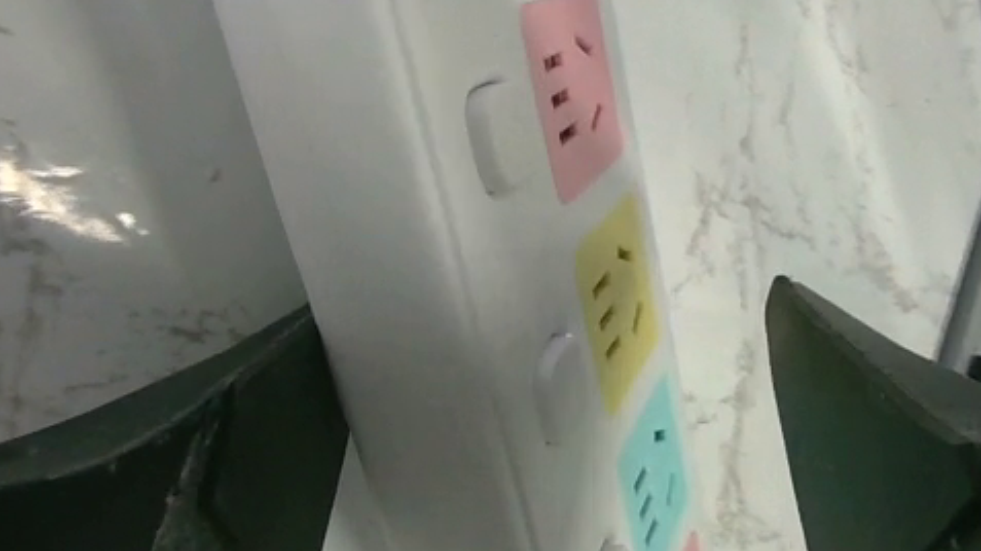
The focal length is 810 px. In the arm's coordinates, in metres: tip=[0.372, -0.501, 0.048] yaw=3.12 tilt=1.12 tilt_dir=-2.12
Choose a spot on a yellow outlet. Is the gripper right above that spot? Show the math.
Yellow outlet: pixel (615, 292)
Spot straight below the gripper: (562, 305)
Error right in the image ≈ 0.004 m
Error up in the image ≈ 0.003 m
Image right, in the arm's axes = (cos(yaw), sin(yaw)) = (cos(3.12), sin(3.12)) = (-1.000, 0.022)
Image up, in the arm's axes = (-sin(yaw), cos(yaw)) = (-0.022, -1.000)
Move = error right × image right + error up × image up = 0.004 × (-1.000, 0.022) + 0.003 × (-0.022, -1.000) = (-0.004, -0.003) m
Goal = tip + move = (0.372, -0.501) + (-0.004, -0.003) = (0.368, -0.504) m
Length of the move = √((-0.004)² + (-0.003)²) = 0.005 m
Lined up (within 0.02 m)? 0.005 < 0.02, so yes
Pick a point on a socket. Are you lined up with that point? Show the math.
Socket: pixel (562, 25)
Spot straight below the gripper: (562, 305)
Error right in the image ≈ -0.011 m
Error up in the image ≈ 0.048 m
Image right, in the arm's axes = (cos(yaw), sin(yaw)) = (cos(3.12), sin(3.12)) = (-1.000, 0.022)
Image up, in the arm's axes = (-sin(yaw), cos(yaw)) = (-0.022, -1.000)
Move = error right × image right + error up × image up = -0.011 × (-1.000, 0.022) + 0.048 × (-0.022, -1.000) = (0.010, -0.048) m
Goal = tip + move = (0.372, -0.501) + (0.010, -0.048) = (0.382, -0.549) m
Length of the move = √(0.010² + (-0.048)²) = 0.049 m
Lined up (within 0.02 m)? 0.049 ≥ 0.02, so no
